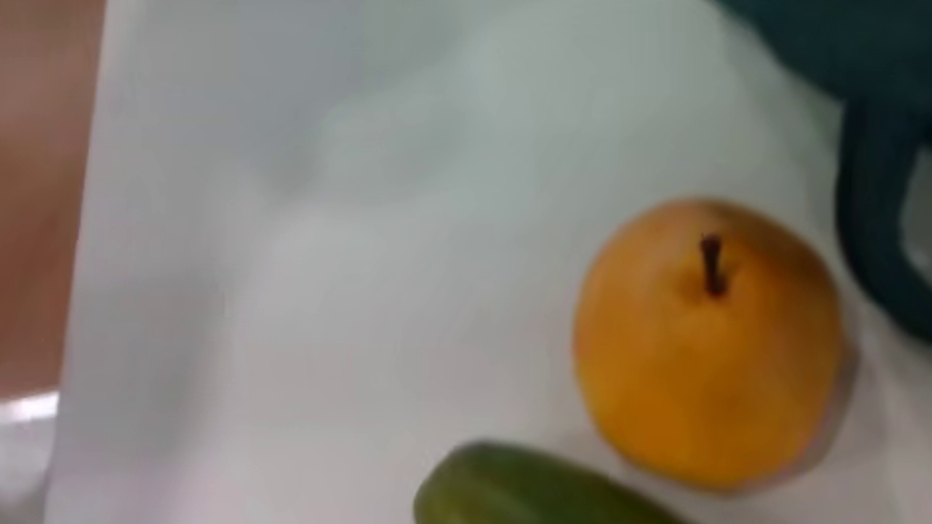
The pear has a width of 72 mm.
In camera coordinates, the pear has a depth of 284 mm.
